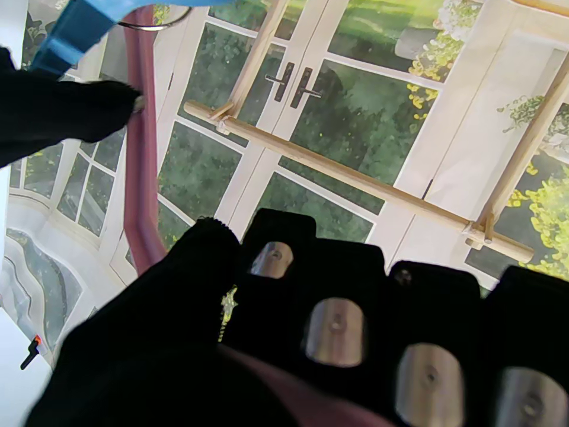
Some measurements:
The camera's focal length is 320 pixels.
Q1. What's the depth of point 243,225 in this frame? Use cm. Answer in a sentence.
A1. The camera sees point 243,225 at a depth of 63.8 cm.

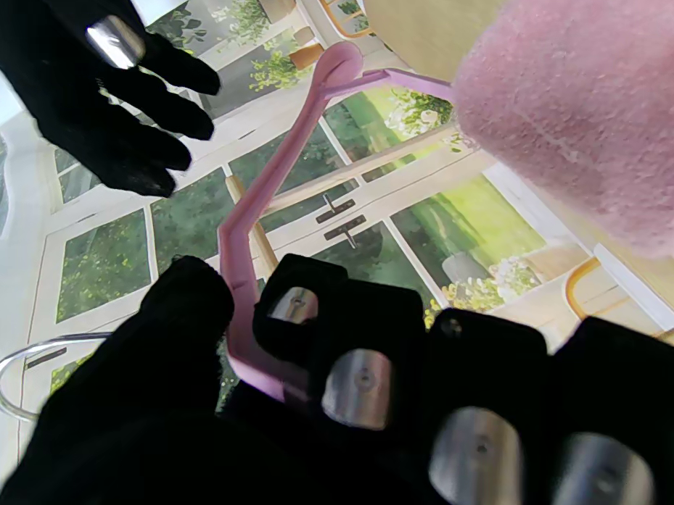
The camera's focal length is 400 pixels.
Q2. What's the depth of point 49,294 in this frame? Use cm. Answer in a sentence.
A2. The camera sees point 49,294 at a depth of 71.1 cm.

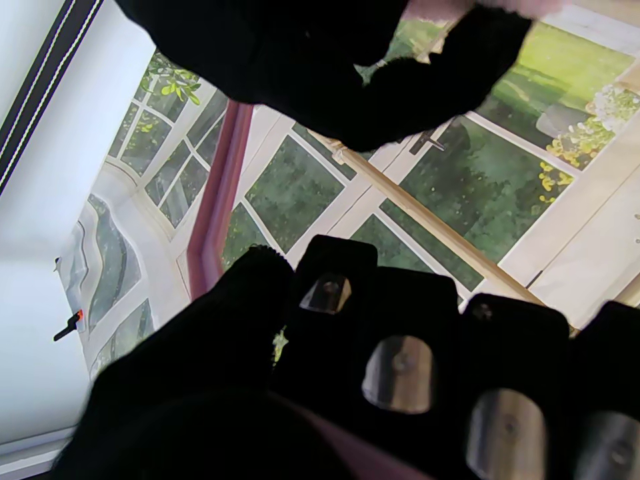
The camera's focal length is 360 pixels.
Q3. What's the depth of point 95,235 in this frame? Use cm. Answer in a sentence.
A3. The camera sees point 95,235 at a depth of 110.3 cm.

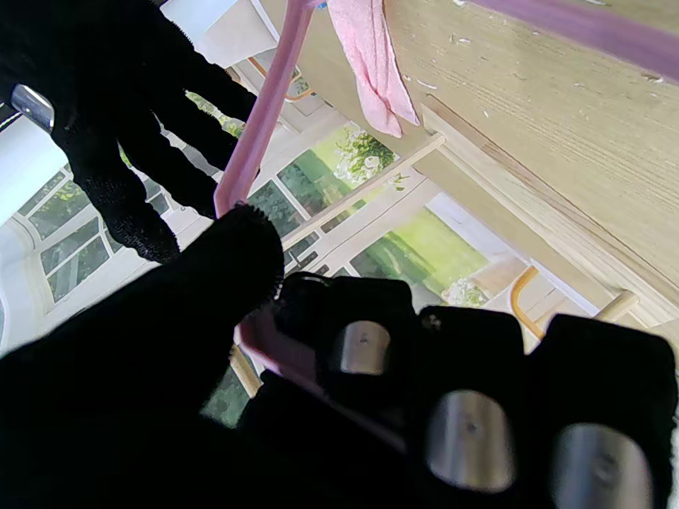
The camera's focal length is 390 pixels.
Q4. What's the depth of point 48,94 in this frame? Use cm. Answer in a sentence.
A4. The camera sees point 48,94 at a depth of 16.2 cm.

